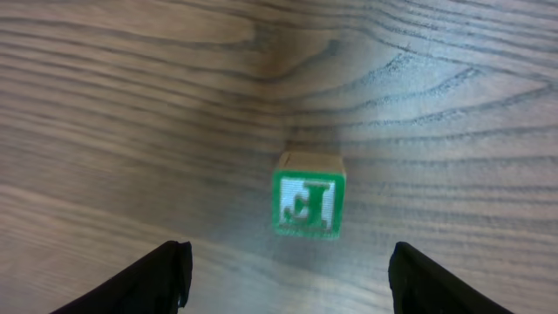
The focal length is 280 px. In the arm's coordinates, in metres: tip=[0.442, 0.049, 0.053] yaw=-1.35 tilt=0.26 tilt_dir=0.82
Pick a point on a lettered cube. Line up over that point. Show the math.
Lettered cube: pixel (309, 175)
Going straight down, the gripper lands at: (290, 210)
Error right in the image: about 0.008 m
Error up in the image: about 0.018 m
Image right, in the arm's axes = (cos(yaw), sin(yaw)) = (cos(-1.35), sin(-1.35)) = (0.219, -0.976)
Image up, in the arm's axes = (-sin(yaw), cos(yaw)) = (0.976, 0.219)
Move = error right * image right + error up * image up = 0.008 * (0.219, -0.976) + 0.018 * (0.976, 0.219) = (0.019, -0.004) m
Goal = tip + move = (0.442, 0.049) + (0.019, -0.004) = (0.461, 0.045) m
Length of the move = sqrt(0.019^2 + (-0.004)^2) = 0.019 m
Lined up before the move (within 0.02 m)? 0.019 < 0.02, so yes
